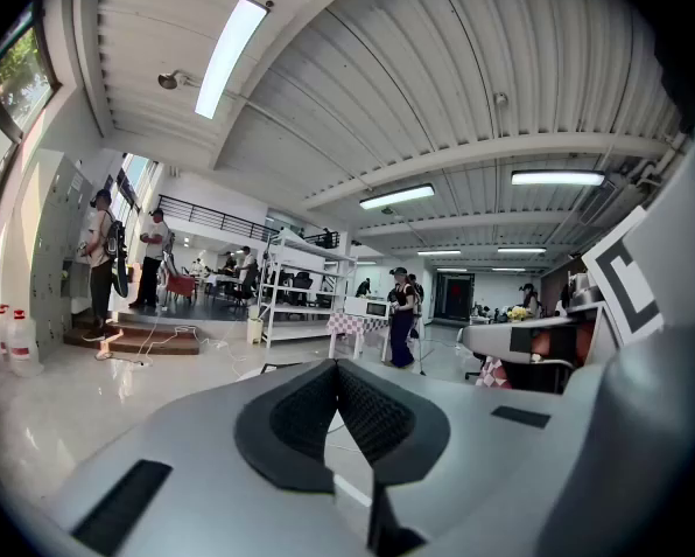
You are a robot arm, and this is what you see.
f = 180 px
please estimate depth for point <295, 209>
Give it in feet. A rough figure will do.
11 feet.
Please determine how far apart point <381, 148> and point <401, 246> are. Give it in feet. A rough figure will do.
13 feet.
What's the distance to point <217, 162> from the camera position, in feet? A rough figure will do.
7 feet.
I'd like the distance from the camera to point <388, 326>. Give it in feet. A rough figure will do.
9 feet.
Distance from point <425, 174> to point <388, 326>, in feet? A rough figure will do.
8 feet.
